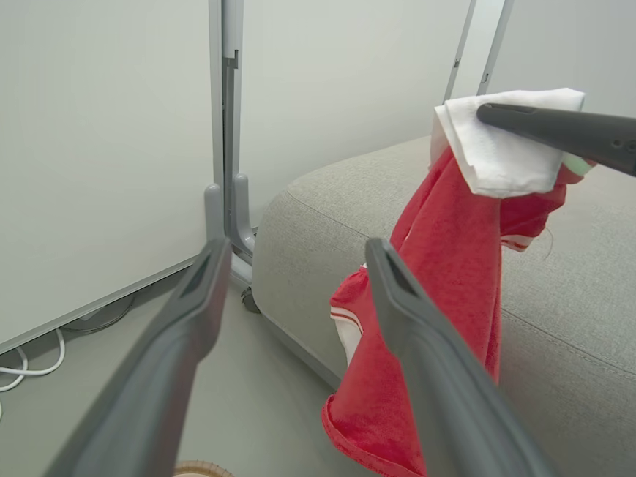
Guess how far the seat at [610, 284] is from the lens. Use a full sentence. As far as I can tell, the seat at [610, 284] is 36.9 centimetres from the camera.
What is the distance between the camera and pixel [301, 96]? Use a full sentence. The distance between the lens and pixel [301, 96] is 83.6 centimetres.
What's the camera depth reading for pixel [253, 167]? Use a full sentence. Pixel [253, 167] has a depth from the camera of 82.0 centimetres.
